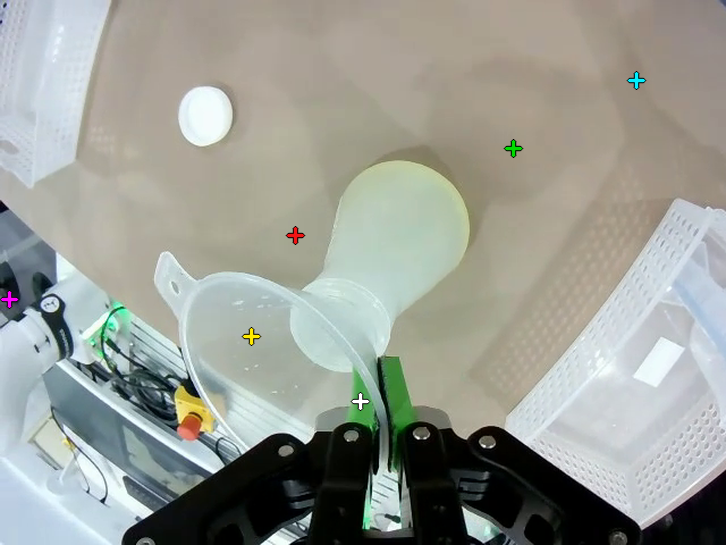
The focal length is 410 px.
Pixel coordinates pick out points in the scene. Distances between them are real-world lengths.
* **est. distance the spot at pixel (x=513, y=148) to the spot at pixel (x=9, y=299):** 347.5 centimeters.
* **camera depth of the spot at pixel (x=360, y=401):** 12.2 centimeters.
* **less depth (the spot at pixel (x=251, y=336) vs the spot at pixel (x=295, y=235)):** The spot at pixel (x=251, y=336).
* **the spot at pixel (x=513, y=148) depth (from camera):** 28.1 centimeters.
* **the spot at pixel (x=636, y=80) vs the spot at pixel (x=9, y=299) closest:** The spot at pixel (x=636, y=80).
